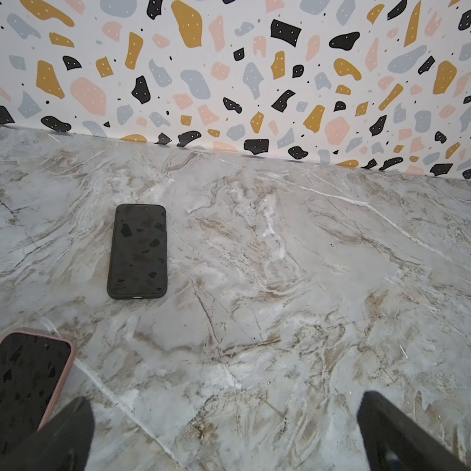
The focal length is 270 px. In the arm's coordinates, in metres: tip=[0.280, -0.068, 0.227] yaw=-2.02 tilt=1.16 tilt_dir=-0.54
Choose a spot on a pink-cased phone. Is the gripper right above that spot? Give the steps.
Pink-cased phone: at (9, 400)
Where the gripper would land: (178, 469)
Offset right in the picture ≈ -0.162 m
Offset up in the picture ≈ 0.048 m
Picture right, in the arm's axes = (cos(yaw), sin(yaw)) = (cos(-2.02), sin(-2.02)) = (-0.434, -0.901)
Picture up, in the arm's axes = (-sin(yaw), cos(yaw)) = (0.901, -0.434)
Move = offset right × picture right + offset up × picture up = -0.162 × (-0.434, -0.901) + 0.048 × (0.901, -0.434) = (0.114, 0.125) m
Target = tip + move = (0.280, -0.068) + (0.114, 0.125) = (0.394, 0.057) m
Distance to move = √(0.114² + 0.125²) = 0.169 m
Lined up (within 0.02 m)? 0.169 ≥ 0.02, so no
